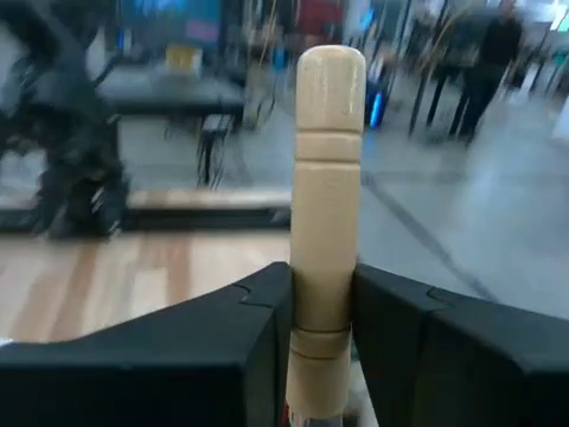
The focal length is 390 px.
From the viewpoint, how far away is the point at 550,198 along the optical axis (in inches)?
150.69

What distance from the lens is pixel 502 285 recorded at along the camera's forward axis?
2.370 m

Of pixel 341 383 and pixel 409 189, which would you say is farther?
pixel 409 189

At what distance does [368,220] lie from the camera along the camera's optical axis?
9.461 ft

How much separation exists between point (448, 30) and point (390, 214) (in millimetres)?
3001

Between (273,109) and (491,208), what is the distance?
2884 mm

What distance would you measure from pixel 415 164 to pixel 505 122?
264.4 centimetres

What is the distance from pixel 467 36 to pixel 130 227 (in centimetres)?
511.9

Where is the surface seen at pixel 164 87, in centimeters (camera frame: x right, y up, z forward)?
(-33.1, 34.7, 105.3)

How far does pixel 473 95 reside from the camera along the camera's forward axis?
15.890 feet

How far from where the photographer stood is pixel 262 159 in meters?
3.586

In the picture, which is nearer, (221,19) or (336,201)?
(336,201)

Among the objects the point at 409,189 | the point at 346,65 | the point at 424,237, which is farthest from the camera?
the point at 409,189

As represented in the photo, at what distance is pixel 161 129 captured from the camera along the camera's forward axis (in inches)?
149.43

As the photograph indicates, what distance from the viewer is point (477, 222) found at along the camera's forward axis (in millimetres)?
3117

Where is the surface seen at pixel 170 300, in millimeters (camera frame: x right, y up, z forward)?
(-158, -120, 529)

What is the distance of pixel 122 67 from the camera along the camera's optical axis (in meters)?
1.135

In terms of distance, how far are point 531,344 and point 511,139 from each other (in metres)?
6.354

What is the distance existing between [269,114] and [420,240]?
114.40 inches

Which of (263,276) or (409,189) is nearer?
(263,276)

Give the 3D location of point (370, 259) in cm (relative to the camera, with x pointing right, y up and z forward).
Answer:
(53.6, -28.5, 240.9)

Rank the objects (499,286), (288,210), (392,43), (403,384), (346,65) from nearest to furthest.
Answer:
(403,384)
(346,65)
(288,210)
(499,286)
(392,43)

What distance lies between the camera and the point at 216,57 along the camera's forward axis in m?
0.846
